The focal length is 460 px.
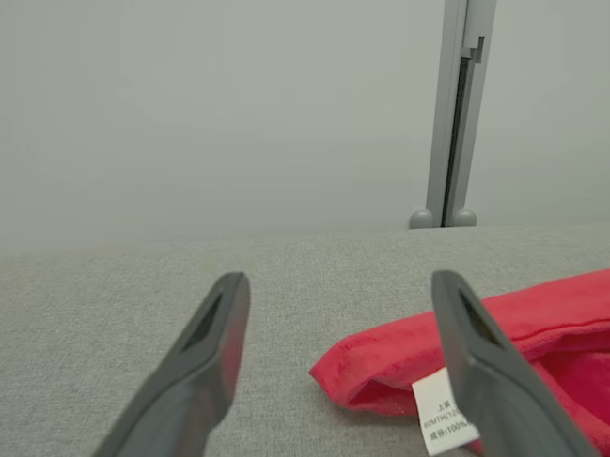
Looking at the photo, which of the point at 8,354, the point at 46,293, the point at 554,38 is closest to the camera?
the point at 8,354

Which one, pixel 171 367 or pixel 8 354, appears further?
pixel 8 354

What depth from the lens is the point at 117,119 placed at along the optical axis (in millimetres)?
684

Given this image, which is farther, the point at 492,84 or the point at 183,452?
the point at 492,84

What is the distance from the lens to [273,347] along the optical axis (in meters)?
0.271

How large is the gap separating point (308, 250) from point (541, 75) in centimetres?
49.3

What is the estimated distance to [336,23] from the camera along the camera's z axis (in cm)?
62.9

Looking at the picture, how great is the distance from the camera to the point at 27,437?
227 mm

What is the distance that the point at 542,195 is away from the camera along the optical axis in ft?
2.402

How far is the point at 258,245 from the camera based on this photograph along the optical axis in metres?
0.410

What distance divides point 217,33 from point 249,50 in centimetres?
4.5

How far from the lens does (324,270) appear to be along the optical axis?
0.356 metres

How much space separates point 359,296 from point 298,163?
1.400 feet

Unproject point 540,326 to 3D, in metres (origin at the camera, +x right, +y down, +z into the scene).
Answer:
(0.103, 0.043, 0.189)

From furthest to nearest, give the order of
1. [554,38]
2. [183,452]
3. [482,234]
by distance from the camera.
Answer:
[554,38]
[482,234]
[183,452]

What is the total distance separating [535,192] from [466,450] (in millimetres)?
636

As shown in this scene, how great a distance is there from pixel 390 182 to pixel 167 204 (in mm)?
350

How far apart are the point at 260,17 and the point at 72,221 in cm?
42.5

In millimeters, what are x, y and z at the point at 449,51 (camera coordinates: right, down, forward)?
(205, -252, 643)

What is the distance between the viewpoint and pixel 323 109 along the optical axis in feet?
2.228

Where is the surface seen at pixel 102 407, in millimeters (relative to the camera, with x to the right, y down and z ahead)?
(-103, 92, 240)

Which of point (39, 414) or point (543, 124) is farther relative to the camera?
point (543, 124)

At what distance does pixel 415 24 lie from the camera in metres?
0.628
